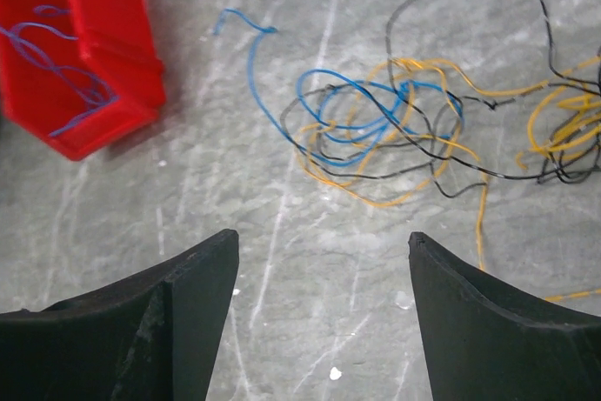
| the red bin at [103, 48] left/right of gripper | Left |
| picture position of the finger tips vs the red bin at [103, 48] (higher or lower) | Lower |
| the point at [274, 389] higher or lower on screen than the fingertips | Lower |
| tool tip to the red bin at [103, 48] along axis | 19.3 centimetres |
